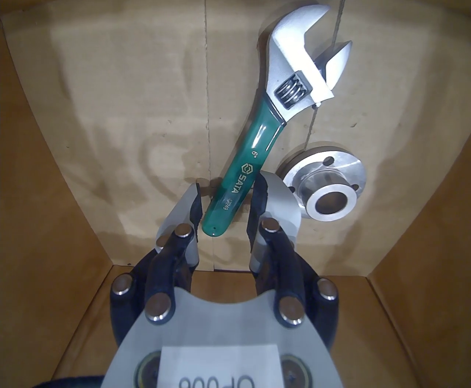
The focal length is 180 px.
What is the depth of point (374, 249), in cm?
16.4
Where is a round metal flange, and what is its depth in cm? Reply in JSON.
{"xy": [326, 179], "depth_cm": 10.5}
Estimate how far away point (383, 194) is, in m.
0.127
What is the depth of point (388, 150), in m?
0.108
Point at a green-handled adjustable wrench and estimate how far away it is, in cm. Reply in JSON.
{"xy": [300, 82], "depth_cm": 8.5}
